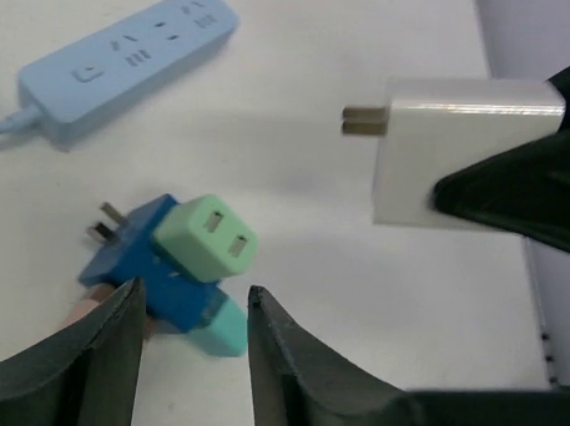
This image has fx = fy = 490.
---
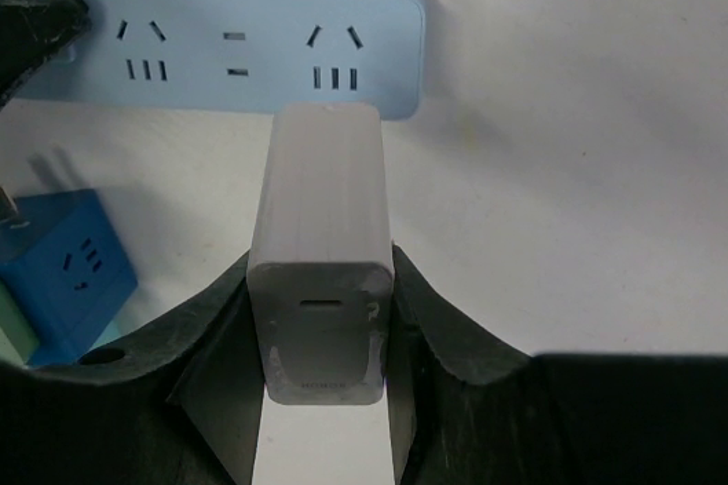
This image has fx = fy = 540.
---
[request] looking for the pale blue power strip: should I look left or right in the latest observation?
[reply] left
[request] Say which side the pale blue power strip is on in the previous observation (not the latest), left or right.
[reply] left
